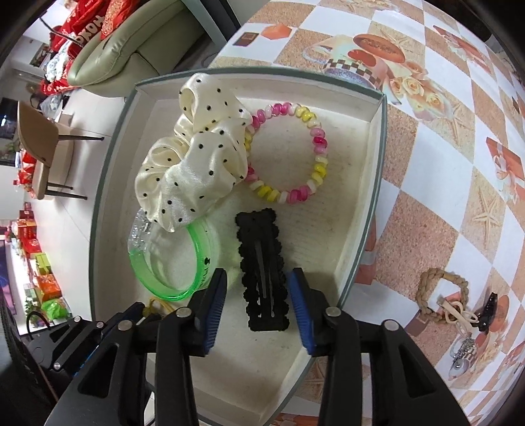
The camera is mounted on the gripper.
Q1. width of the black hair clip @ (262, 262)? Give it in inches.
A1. About 1.1 in

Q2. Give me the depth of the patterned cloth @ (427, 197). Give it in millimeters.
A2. About 107 mm

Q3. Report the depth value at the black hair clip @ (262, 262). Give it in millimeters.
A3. About 128 mm

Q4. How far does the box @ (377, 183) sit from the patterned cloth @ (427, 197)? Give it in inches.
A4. About 2.5 in

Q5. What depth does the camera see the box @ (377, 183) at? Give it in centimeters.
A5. About 8.8 cm

